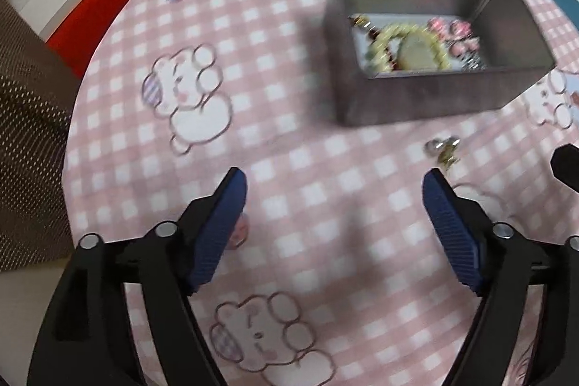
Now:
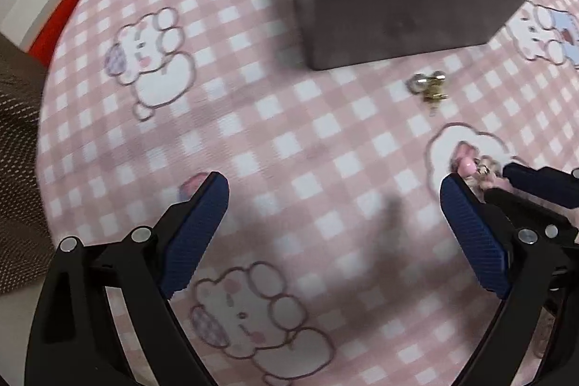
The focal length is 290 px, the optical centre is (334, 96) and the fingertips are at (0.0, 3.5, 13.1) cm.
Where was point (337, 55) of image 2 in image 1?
[366, 115]
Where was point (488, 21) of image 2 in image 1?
[504, 90]
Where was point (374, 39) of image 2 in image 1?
[401, 102]
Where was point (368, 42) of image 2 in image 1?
[395, 105]
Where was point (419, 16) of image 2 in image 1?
[444, 84]
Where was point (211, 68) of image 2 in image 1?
[248, 113]
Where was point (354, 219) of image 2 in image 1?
[366, 263]
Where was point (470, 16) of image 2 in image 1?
[489, 86]
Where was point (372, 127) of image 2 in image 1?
[391, 184]
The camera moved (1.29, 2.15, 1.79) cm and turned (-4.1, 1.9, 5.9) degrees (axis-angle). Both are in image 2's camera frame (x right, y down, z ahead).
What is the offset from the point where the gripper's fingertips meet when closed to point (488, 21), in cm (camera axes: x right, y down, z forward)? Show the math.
Match in image 1: (504, 90)
Lens distortion: too large to triangulate
Estimated depth: about 16.2 cm
Right of the camera: about 9.9 cm
Down from the camera: about -4.7 cm
From the fingertips = (right, down, depth) - fingertips = (9.9, -4.7, 16.2) - (0.0, 3.5, 13.1) = (9.9, -8.2, 3.1) cm
Is that point where the fingertips would close? no
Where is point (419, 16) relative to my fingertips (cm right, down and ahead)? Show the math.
Match in image 1: (444, 84)
Lens distortion: too large to triangulate
Estimated depth: about 13.9 cm
Right of the camera: about 4.4 cm
Down from the camera: about -4.1 cm
From the fingertips = (right, down, depth) - fingertips = (4.4, -4.1, 13.9) - (0.0, 3.5, 13.1) = (4.4, -7.6, 0.8) cm
Is that point where the fingertips would close? no
